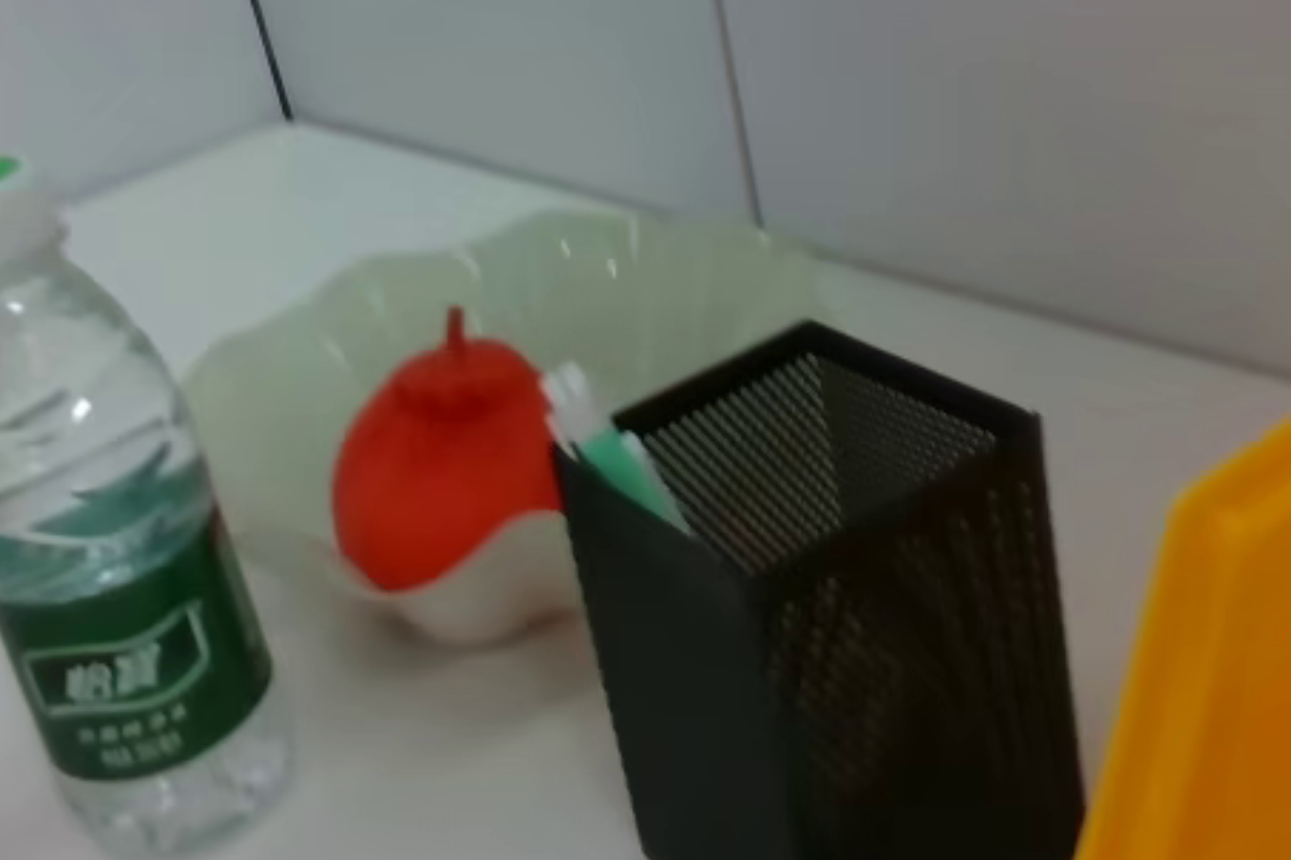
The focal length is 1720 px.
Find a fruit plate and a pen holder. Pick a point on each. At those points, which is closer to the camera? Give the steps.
Fruit plate: at (631, 297), depth ≈ 59.7 cm
Pen holder: at (842, 684), depth ≈ 31.8 cm
Compare the depths: 31.8 < 59.7
Closer to the camera: pen holder
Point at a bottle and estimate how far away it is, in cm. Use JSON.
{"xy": [75, 482], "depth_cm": 39.6}
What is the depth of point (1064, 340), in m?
0.577
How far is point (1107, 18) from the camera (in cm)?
52.4
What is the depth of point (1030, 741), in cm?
35.0
